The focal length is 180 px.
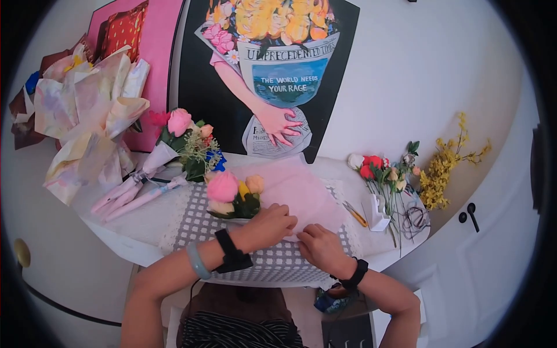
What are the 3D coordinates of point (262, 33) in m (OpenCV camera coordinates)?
(-0.025, -0.346, 0.354)

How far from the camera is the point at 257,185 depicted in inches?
14.93

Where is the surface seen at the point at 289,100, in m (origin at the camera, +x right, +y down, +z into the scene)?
(0.049, -0.193, 0.472)

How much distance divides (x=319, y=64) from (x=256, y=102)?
8.17 inches

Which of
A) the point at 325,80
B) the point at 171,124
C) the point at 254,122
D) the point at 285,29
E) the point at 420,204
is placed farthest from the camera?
the point at 420,204

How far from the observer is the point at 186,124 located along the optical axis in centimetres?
32.6

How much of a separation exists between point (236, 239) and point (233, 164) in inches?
12.28

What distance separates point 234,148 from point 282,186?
200mm

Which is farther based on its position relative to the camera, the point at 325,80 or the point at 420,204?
the point at 420,204

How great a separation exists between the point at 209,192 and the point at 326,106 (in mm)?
394

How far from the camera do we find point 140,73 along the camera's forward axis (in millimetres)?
329

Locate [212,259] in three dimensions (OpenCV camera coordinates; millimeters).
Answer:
(-93, 140, 242)

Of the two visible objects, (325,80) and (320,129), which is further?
(320,129)

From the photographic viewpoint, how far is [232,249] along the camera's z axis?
28.4cm

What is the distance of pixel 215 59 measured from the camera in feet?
1.28

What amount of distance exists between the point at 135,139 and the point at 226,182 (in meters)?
0.40

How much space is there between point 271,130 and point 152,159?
1.109 feet

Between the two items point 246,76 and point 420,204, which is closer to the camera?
point 246,76

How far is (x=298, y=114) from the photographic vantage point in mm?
498

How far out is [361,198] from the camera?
52.3 centimetres

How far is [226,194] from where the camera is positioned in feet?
1.00

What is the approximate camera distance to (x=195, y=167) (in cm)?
39.0

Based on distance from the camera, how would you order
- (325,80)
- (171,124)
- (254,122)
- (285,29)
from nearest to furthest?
(171,124) → (285,29) → (325,80) → (254,122)
